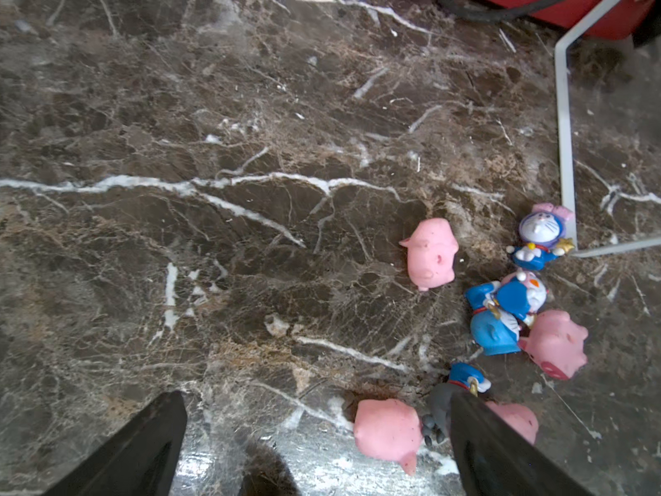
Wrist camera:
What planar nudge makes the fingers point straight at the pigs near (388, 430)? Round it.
Shift 4 cm to the right and 8 cm down.
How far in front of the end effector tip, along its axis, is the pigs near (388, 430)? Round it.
Roughly 4 cm.
